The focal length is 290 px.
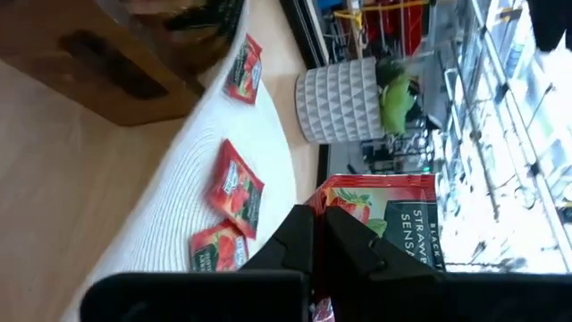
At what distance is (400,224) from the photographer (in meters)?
0.104

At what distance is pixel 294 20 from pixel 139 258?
0.421 m

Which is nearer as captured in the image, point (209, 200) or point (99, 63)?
point (99, 63)

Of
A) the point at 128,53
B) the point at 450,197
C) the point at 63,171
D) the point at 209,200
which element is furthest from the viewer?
the point at 450,197

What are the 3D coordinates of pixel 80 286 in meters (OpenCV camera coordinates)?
(-0.099, 0.059, 0.136)

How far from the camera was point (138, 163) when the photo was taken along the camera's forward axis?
174 mm

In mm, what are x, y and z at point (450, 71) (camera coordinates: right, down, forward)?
(2648, -1485, 4628)

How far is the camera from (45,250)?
124mm

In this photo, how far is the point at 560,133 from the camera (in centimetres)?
324.3

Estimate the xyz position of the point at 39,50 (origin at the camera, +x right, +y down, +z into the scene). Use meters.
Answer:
(-0.095, -0.043, 0.110)

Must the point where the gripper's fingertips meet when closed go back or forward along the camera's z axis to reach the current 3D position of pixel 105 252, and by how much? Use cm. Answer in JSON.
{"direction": "forward", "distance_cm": 3.9}

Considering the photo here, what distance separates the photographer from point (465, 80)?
444.3 centimetres

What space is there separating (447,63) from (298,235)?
18.035 feet

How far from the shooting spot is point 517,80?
3.758 meters

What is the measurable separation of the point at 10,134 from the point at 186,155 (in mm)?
103

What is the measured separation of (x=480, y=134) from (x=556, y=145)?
3.246 ft

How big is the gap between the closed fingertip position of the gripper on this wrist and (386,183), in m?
0.029

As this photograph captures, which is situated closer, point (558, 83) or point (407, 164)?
point (558, 83)

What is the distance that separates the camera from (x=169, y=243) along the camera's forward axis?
0.188m

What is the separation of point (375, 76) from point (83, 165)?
381 millimetres

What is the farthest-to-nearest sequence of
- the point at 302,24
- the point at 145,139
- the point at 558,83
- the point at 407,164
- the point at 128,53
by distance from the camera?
the point at 407,164 → the point at 558,83 → the point at 302,24 → the point at 145,139 → the point at 128,53

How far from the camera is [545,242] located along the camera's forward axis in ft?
10.795

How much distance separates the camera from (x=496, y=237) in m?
3.855

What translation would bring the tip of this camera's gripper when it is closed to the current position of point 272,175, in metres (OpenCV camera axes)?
(-0.029, -0.003, 0.240)

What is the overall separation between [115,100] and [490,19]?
5.350 m

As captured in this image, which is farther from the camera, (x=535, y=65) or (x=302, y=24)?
(x=535, y=65)

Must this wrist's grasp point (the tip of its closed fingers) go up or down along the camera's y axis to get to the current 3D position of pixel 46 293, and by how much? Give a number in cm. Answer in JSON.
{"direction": "down", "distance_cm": 3.8}
